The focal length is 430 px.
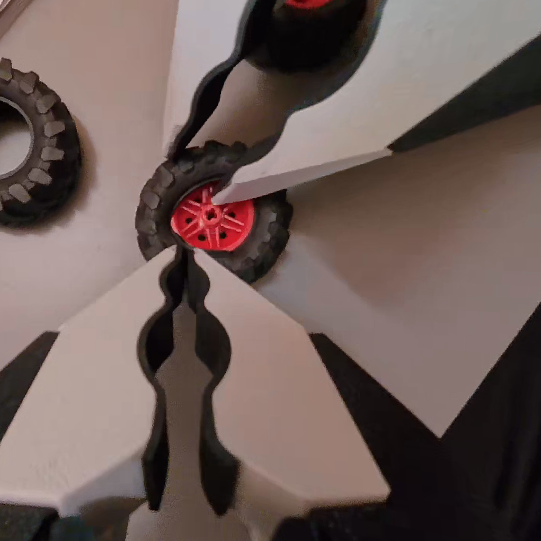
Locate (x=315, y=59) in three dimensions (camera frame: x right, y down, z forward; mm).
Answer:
(15, -83, 182)

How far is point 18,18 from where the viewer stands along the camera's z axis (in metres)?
0.16

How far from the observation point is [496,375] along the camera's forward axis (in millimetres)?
268

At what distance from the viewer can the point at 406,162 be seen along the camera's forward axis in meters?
0.20

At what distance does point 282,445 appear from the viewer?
7.2 cm

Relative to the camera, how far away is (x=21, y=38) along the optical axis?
15.9cm

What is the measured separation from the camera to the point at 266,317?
104 mm

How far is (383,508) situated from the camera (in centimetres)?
6.5

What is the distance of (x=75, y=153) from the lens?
14.8 centimetres

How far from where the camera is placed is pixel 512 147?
8.40 inches
